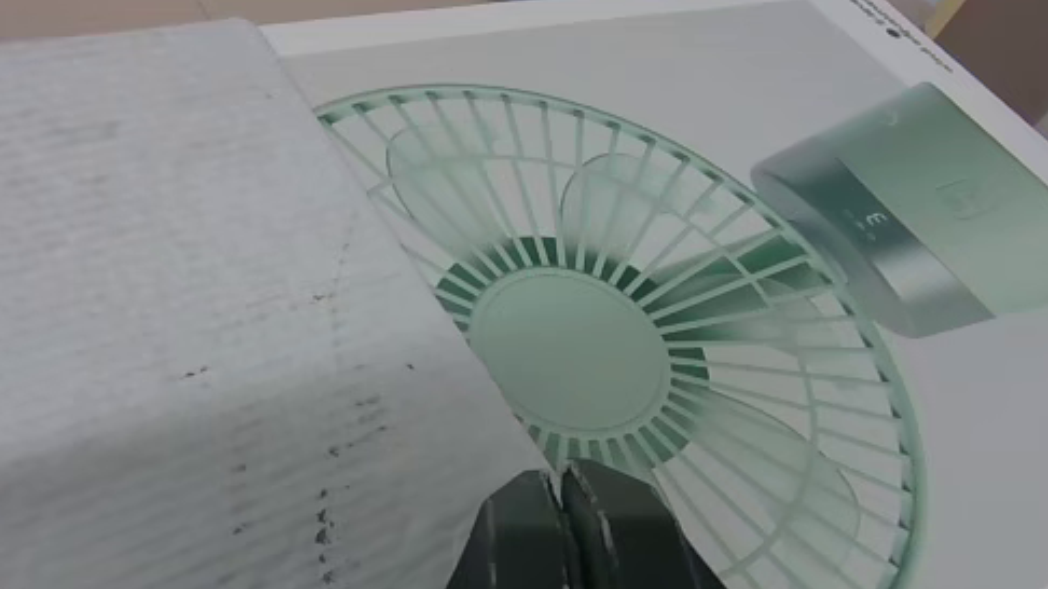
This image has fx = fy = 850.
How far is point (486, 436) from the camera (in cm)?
10.7
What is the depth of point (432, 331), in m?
0.115
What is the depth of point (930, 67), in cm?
19.9
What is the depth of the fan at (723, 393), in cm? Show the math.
Real size ≈ 10.7 cm
Opposite edges: (391, 91), (905, 558)
Apparent size = √((905 - 391)² + (558 - 91)²) = 694 px
Distance = focal length × real size / apparent size = 850 × 10.7 / 694 = 13.1 cm
